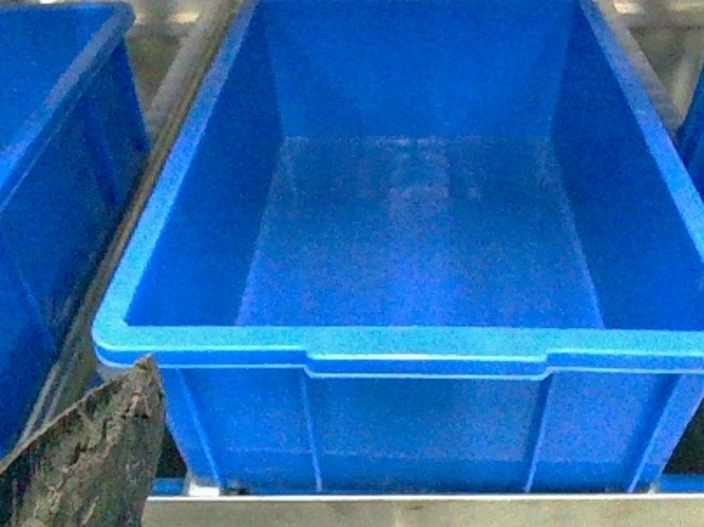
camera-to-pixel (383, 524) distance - 45 cm
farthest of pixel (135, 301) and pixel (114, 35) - pixel (114, 35)
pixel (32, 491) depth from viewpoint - 8 cm
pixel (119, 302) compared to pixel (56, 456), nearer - pixel (56, 456)
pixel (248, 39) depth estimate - 66 cm
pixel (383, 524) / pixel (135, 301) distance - 21 cm
